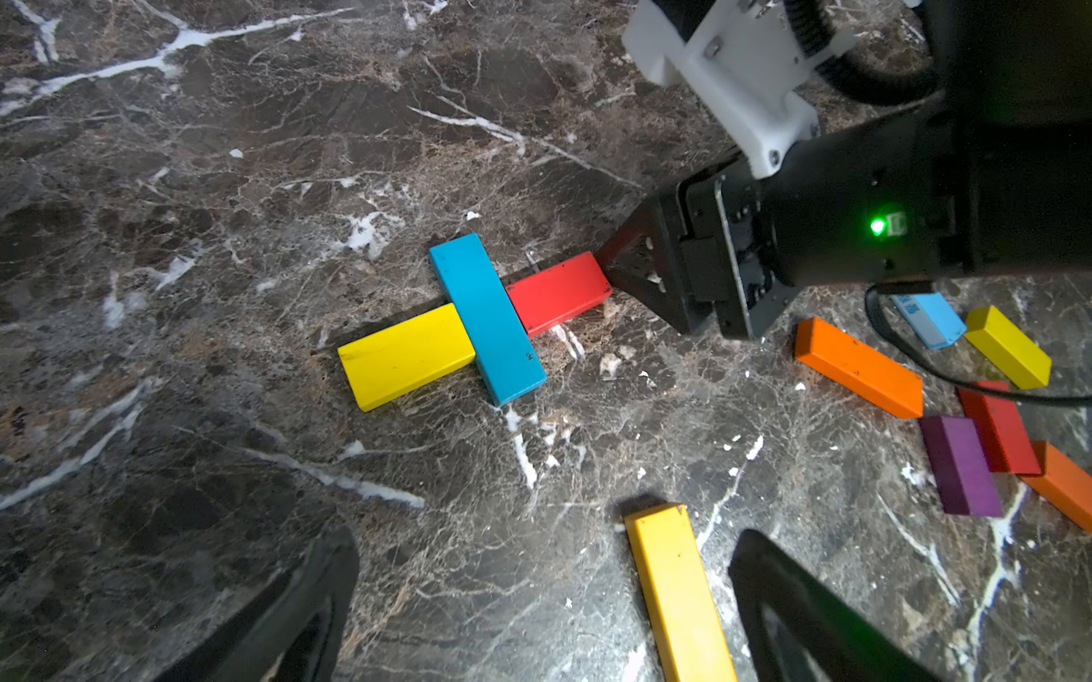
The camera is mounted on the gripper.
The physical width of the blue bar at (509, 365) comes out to 1.1 in.
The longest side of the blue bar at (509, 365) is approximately 3.5 in.
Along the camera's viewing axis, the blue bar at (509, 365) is 7.9 in out.
